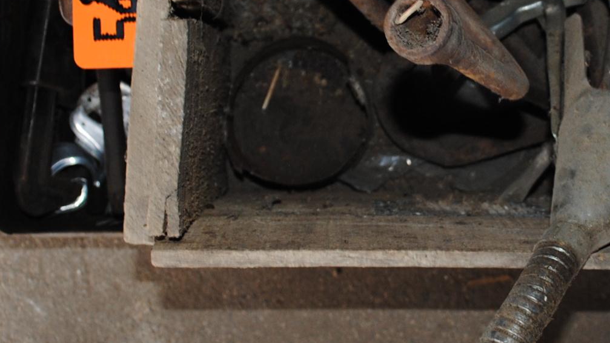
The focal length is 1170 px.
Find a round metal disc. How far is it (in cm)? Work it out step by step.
Pixel: (297, 114)
Opposite edges: (275, 184), (320, 40)
Apparent size = sqrt((320 - 275)^2 + (184 - 40)^2) = 151 px
Physical size: about 11.1 cm
Depth = focal length * physical size / apparent size = 1170 * 11.1 / 151 = 86.0 cm
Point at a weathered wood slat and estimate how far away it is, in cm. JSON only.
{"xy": [438, 242], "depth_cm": 66.6}
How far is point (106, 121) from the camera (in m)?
0.854
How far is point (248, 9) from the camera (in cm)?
87.1
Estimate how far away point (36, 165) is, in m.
0.866
